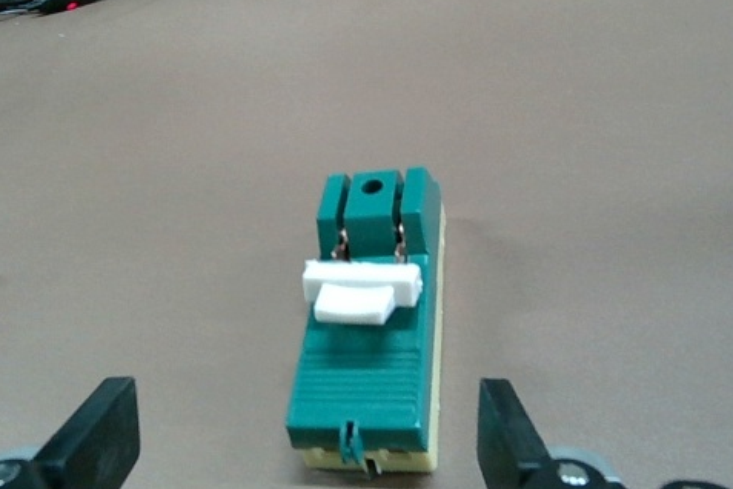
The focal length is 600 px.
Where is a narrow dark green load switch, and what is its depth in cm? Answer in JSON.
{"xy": [364, 392], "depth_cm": 18.5}
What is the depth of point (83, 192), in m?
0.362
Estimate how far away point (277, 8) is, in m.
0.520
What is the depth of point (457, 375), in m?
0.214
